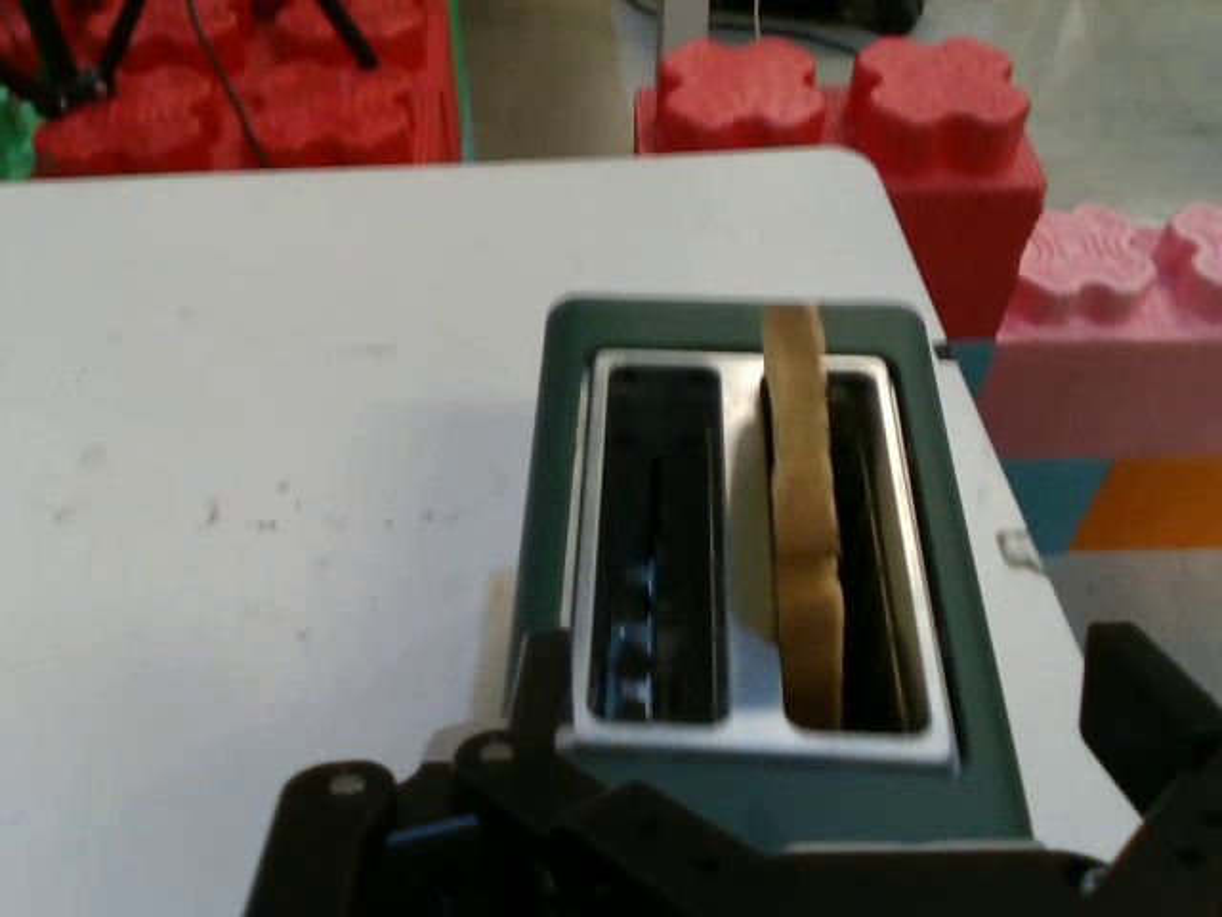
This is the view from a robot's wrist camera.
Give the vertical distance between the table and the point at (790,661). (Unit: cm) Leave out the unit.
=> 16.3
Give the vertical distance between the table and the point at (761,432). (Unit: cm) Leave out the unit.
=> 16.8
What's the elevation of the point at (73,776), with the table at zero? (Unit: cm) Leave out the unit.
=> 0.0
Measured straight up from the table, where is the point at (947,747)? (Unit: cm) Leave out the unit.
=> 16.7
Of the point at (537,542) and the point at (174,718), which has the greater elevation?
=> point at (537,542)
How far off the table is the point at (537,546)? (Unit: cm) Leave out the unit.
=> 16.5
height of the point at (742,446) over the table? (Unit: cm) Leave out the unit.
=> 16.7
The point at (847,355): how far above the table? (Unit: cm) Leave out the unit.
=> 16.7
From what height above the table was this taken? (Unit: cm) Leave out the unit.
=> 42.0
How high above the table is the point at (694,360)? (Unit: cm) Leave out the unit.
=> 16.6
